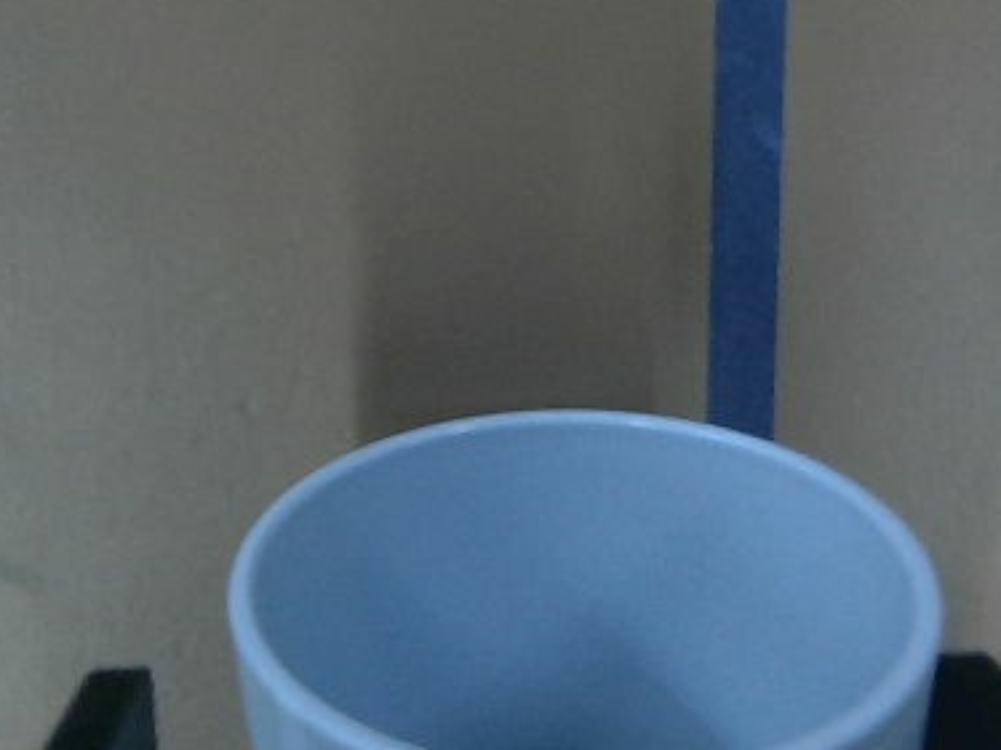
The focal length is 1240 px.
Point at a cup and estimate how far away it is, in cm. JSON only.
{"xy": [553, 644], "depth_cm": 17.3}
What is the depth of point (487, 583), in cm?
17.1
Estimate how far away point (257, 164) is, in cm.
17.3
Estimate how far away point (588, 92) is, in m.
0.17
